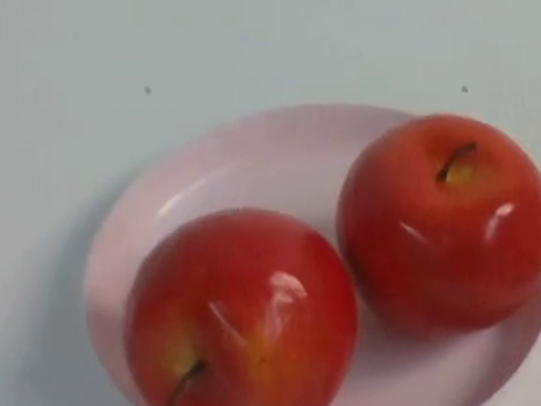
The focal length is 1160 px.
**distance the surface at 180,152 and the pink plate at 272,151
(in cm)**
4.1

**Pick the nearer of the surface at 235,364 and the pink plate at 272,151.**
surface at 235,364

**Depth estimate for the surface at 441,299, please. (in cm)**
39.5

